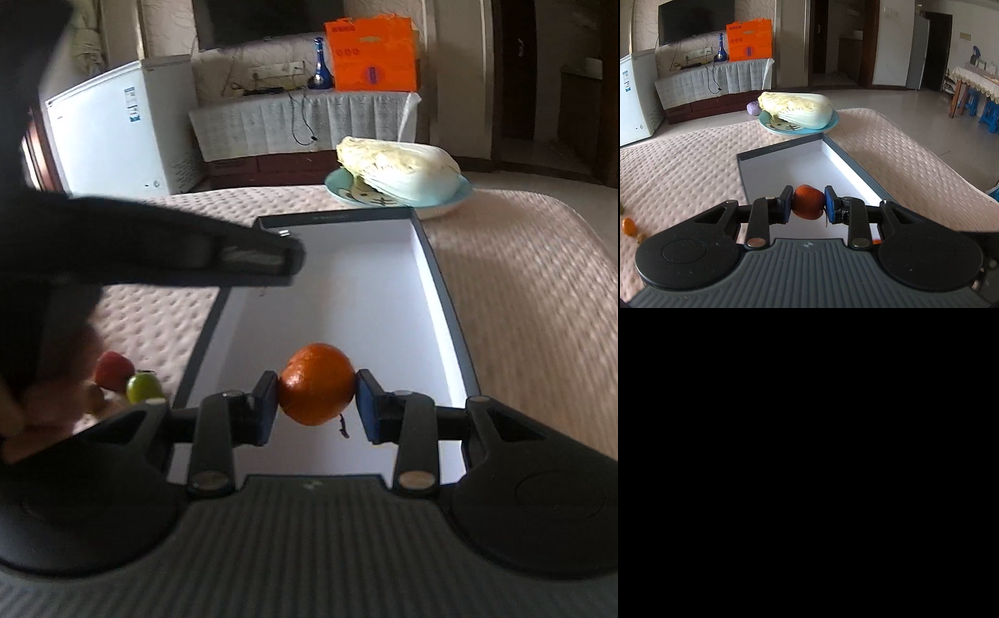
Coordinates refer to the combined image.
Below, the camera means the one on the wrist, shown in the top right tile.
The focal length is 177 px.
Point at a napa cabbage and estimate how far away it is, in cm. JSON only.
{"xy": [796, 109], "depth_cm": 40.4}
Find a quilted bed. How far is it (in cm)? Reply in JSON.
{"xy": [679, 166], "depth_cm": 31.1}
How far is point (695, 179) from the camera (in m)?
0.286
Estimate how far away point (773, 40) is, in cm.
167.4
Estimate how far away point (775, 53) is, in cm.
176.1
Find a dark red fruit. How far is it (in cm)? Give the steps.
Pixel: (808, 201)
Opposite edges: (804, 219), (812, 187)
Size in pixels = √((812 - 804)² + (219 - 187)²) = 33 px
Real size ≈ 2.7 cm
Distance from the camera = focal length · real size / size in pixels = 177 · 2.7 / 33 = 14.5 cm
